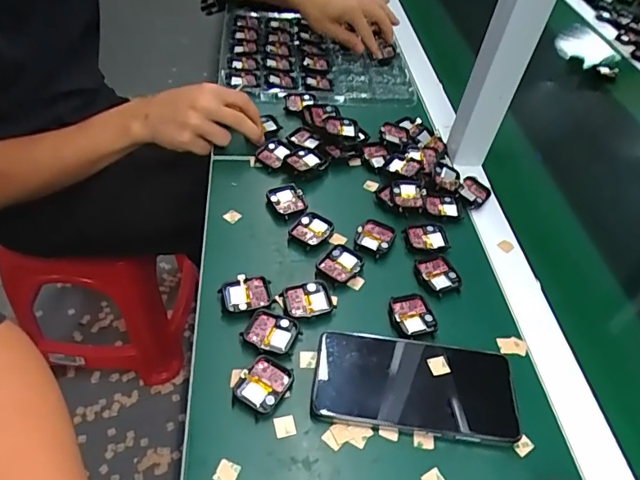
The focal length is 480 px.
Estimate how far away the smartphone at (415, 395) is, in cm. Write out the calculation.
Edge pixels: (313, 379), (517, 408)
Actual size parallel to the image plane ~ 17.1 cm
Size in the image = sqrt((517 - 313)**2 + (408 - 379)**2) = 206 px
Depth = focal length * actual size / size in the image = 480 * 17.1 / 206 = 39.8 cm
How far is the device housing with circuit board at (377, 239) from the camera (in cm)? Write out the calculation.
Edge pixels: (356, 229), (391, 247)
Actual size parallel to the image plane ~ 4.2 cm
Size in the image = sqrt((391 - 356)**2 + (247 - 229)**2) = 39 px
Depth = focal length * actual size / size in the image = 480 * 4.2 / 39 = 51.7 cm
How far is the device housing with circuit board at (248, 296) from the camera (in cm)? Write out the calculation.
Edge pixels: (218, 293), (270, 293)
Actual size parallel to the image plane ~ 4.8 cm
Size in the image = 270 - 218 = 52 px
Depth = focal length * actual size / size in the image = 480 * 4.8 / 52 = 44.3 cm
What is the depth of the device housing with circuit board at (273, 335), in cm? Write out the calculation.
Edge pixels: (248, 322), (294, 342)
Actual size parallel to the image plane ~ 4.3 cm
Size in the image = sqrt((294 - 248)**2 + (342 - 322)**2) = 50 px
Depth = focal length * actual size / size in the image = 480 * 4.3 / 50 = 41.3 cm
